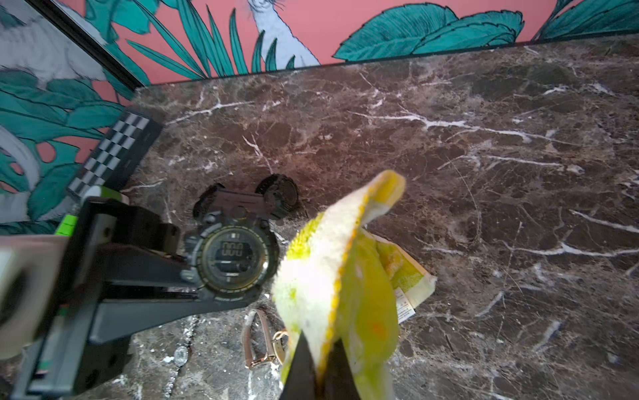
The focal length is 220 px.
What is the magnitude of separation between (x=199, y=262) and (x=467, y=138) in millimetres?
393

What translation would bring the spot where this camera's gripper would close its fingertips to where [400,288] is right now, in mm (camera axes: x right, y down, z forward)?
(109, 50, 197)

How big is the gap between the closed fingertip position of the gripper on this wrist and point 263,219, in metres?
0.064

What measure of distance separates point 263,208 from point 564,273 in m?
0.348

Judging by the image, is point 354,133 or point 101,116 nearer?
point 354,133

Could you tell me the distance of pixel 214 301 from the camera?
0.130m

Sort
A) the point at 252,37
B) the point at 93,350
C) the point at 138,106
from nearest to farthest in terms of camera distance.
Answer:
the point at 93,350 < the point at 252,37 < the point at 138,106

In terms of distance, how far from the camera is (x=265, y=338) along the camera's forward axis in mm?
316

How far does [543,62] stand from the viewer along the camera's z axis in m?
0.354

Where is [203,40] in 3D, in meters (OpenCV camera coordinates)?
(-0.270, -0.368, 0.535)

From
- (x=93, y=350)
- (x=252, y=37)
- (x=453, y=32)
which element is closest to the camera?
(x=93, y=350)

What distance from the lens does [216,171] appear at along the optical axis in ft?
1.541

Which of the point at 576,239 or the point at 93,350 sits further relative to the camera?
the point at 576,239

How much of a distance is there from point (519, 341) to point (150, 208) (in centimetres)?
64.5

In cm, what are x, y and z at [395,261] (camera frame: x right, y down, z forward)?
(10.6, 6.9, 30.1)

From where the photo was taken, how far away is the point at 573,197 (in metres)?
0.281

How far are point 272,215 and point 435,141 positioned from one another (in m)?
0.284

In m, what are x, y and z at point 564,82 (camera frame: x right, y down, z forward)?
(0.371, -0.171, 0.334)

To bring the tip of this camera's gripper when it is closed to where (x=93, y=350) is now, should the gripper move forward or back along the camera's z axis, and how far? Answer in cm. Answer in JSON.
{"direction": "forward", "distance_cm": 1.9}

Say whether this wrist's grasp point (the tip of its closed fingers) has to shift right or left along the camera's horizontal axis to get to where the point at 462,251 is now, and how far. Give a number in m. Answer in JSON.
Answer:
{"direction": "right", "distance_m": 0.192}

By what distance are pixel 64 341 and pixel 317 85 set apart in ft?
1.606

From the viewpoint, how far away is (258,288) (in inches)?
5.24

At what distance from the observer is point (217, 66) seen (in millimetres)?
589

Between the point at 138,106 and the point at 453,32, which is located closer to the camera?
the point at 453,32

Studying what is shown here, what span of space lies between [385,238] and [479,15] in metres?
0.392

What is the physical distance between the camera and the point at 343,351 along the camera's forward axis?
0.248 feet

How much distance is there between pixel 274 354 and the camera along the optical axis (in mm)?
302
